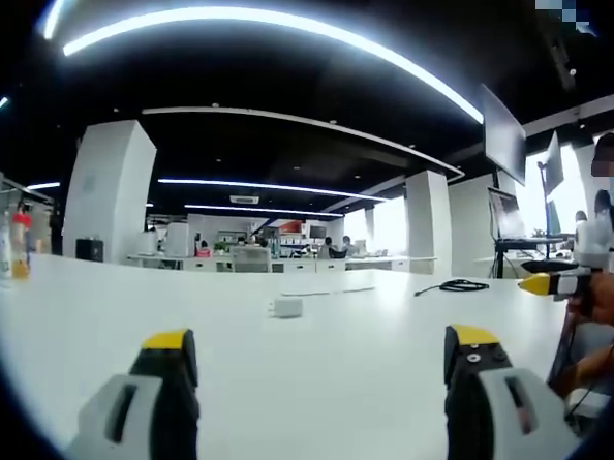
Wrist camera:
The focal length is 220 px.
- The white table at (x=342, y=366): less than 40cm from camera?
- Yes.
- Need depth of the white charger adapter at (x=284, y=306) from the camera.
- About 38cm.
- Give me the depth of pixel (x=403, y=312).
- About 38cm.
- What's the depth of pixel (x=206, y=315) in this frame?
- About 36cm.
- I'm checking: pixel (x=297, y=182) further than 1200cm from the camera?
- No.
